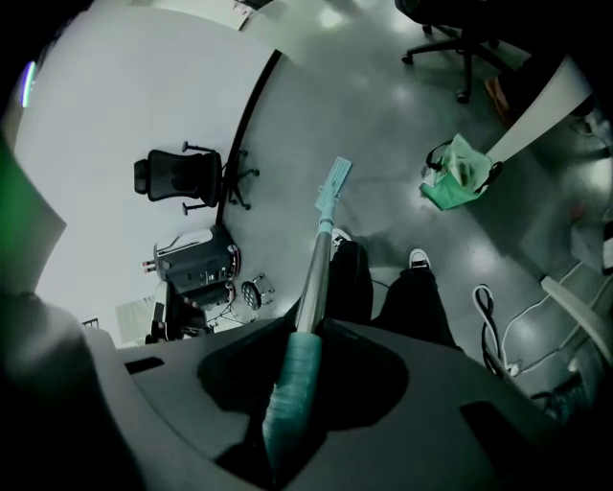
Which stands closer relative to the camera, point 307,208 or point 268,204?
point 307,208

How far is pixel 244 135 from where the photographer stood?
1.40m

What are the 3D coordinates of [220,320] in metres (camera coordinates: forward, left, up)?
(2.632, 1.815, -1.581)

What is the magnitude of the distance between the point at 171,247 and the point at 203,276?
547 millimetres

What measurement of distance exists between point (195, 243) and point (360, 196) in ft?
6.49

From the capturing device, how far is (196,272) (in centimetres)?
154.4

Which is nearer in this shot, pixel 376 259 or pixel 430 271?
pixel 430 271

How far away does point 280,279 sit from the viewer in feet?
4.67

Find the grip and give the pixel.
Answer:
(292, 384)

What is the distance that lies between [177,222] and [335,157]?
2042 millimetres

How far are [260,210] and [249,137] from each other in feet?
2.89

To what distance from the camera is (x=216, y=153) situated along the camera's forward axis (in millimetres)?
1010

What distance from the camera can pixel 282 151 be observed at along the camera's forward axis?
3.613 ft

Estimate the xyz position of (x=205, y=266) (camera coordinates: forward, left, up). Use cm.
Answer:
(160.6, 126.6, -24.9)

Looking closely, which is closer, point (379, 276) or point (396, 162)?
point (396, 162)

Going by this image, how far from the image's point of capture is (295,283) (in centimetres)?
128.6

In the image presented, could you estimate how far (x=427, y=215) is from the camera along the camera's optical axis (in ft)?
1.92

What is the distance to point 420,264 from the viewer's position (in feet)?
2.00
